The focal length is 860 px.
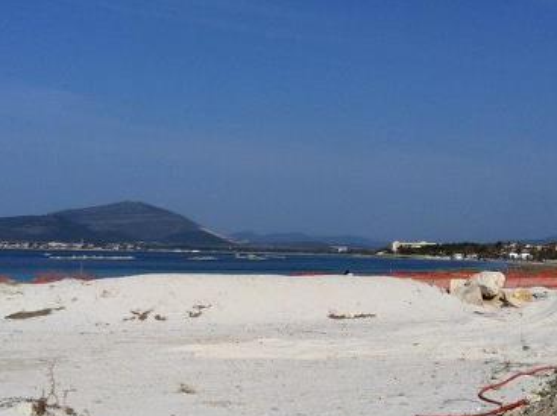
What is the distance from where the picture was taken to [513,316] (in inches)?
1153

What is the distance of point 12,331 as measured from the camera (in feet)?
76.6

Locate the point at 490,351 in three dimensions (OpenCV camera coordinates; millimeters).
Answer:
(4991, 3377, 20140)

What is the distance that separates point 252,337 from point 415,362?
5.71m

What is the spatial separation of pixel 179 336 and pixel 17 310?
21.0ft

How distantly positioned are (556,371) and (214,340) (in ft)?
29.4

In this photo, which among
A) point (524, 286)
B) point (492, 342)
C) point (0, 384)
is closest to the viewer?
point (0, 384)

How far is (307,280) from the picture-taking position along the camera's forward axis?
33.7m

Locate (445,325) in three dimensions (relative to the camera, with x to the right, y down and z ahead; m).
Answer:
(5.22, 3.69, 26.87)

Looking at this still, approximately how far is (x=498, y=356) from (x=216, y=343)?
6899 mm

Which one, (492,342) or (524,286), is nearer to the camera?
(492,342)

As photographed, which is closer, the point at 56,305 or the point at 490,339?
the point at 490,339

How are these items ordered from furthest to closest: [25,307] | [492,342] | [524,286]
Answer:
[524,286], [25,307], [492,342]

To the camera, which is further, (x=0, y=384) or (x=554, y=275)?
(x=554, y=275)

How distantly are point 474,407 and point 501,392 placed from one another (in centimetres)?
141

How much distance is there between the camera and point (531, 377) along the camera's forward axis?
16.3 meters

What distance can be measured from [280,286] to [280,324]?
4.73 meters

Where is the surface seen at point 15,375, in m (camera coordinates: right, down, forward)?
(-4.80, 3.07, 15.66)

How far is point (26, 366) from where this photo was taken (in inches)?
672

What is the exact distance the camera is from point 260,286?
105 ft

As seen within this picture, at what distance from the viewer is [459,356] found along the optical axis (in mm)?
19513

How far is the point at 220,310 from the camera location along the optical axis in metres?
29.0

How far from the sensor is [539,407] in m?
12.3
